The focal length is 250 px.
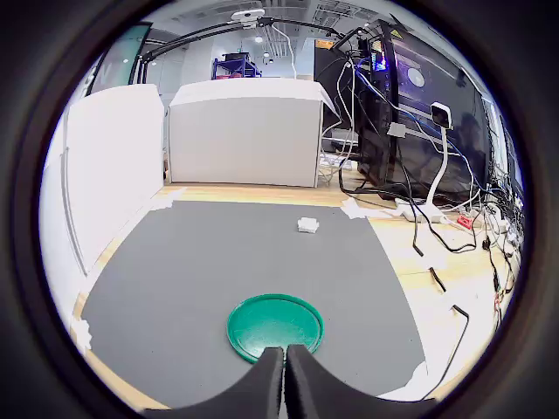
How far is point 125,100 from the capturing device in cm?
27.8

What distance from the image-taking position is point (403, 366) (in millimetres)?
142

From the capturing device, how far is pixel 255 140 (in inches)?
18.82

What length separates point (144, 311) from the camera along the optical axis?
0.196m

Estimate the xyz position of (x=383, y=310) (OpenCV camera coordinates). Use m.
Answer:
(0.104, 0.097, 0.217)

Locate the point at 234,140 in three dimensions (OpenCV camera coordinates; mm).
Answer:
(-97, -156, 480)

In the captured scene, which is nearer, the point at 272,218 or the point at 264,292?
the point at 264,292

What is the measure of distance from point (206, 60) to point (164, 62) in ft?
2.933

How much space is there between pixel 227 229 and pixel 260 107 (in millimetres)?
250

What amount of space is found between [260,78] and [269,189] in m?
0.256

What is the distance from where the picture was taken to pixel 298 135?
0.468 meters

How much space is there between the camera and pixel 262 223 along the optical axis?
377 mm

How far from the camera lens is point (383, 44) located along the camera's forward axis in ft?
1.089

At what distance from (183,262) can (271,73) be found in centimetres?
554.0

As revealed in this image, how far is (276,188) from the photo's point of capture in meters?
0.508

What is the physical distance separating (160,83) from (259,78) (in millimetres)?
3716

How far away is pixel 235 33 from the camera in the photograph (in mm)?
3573

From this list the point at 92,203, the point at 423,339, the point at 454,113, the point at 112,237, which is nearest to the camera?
the point at 423,339

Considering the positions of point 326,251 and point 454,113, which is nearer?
point 326,251

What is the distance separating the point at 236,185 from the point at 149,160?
208mm

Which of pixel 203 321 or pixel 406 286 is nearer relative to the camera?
pixel 203 321

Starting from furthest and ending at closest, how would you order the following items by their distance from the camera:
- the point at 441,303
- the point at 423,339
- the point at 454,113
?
the point at 454,113
the point at 441,303
the point at 423,339

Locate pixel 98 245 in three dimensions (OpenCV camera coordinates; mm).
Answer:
(-285, 45, 257)
